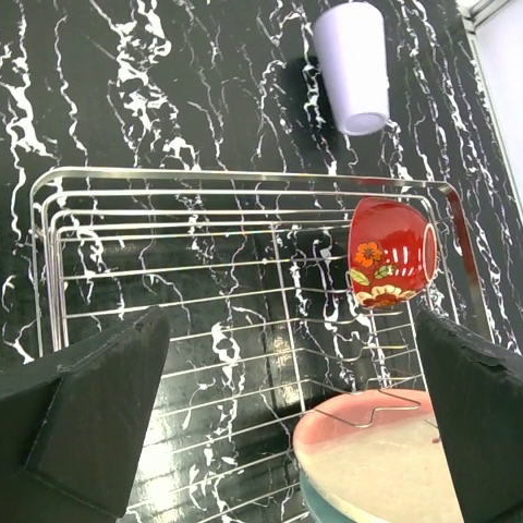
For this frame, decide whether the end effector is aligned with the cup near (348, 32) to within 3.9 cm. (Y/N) N
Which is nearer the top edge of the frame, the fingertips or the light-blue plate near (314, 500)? The fingertips are closer to the top edge than the light-blue plate near (314, 500).
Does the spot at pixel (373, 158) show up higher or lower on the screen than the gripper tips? In the 2D image, the spot at pixel (373, 158) appears higher than the gripper tips.
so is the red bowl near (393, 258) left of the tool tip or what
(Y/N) N
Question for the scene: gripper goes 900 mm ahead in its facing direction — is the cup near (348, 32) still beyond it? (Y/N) N
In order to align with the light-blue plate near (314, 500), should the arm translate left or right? The answer is right.
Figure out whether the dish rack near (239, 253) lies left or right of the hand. My answer: left.
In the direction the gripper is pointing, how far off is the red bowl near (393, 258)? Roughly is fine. Still 0.18 m.
